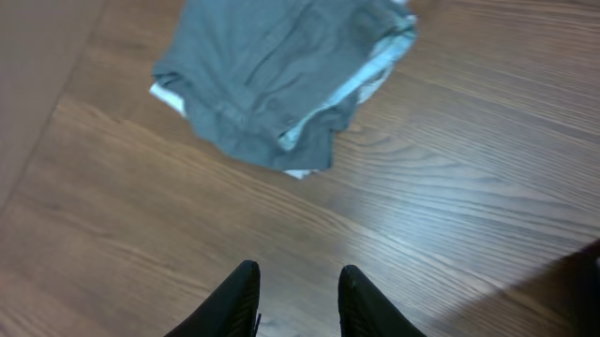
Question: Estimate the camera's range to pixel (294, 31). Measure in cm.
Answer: about 36.9 centimetres

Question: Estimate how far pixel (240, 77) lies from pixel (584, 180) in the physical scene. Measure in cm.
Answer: about 43.9 centimetres

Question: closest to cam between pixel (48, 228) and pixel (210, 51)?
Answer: pixel (210, 51)

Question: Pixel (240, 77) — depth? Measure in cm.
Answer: about 38.2 centimetres

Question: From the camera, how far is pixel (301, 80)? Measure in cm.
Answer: about 35.5 centimetres

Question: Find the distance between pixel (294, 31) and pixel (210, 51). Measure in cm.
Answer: about 10.6 centimetres

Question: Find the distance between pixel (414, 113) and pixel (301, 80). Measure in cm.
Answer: about 16.2 centimetres

